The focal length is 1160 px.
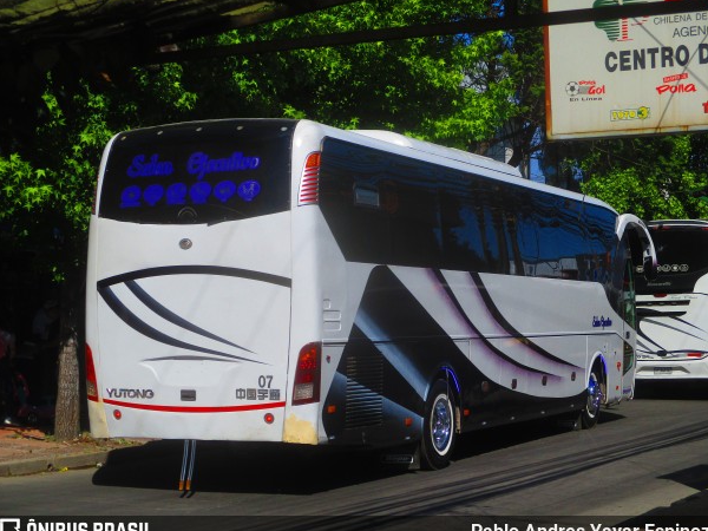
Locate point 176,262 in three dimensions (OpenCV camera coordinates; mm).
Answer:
(-1754, -29, 11450)

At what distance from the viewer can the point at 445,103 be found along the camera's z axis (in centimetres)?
2205

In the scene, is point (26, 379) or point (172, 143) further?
point (26, 379)

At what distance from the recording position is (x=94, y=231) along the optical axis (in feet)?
39.2

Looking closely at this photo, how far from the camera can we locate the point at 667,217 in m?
31.9

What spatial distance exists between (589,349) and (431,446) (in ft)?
19.7

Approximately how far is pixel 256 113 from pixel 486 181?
3547 millimetres

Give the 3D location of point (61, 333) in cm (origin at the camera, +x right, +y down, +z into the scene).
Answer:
(-400, 93, 1586)

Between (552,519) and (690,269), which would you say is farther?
(690,269)

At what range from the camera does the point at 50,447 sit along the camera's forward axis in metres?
14.9

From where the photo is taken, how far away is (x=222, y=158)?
452 inches

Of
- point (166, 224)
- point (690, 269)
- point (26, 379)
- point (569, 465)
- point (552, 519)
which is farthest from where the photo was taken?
point (690, 269)

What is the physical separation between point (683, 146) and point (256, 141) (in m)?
22.8

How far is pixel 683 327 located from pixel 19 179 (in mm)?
14590

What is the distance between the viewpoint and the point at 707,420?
1935 cm

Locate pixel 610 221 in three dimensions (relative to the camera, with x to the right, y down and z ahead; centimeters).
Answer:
(440, -76, 1989)

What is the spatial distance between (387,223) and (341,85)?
854cm

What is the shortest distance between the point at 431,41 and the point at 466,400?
9.70 m

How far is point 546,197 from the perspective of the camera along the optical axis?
17104mm

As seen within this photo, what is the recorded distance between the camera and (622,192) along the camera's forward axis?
30.5 m

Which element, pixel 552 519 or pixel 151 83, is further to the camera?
pixel 151 83

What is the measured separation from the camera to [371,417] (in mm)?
11885

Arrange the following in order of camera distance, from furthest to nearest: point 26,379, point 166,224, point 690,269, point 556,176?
point 556,176 → point 690,269 → point 26,379 → point 166,224
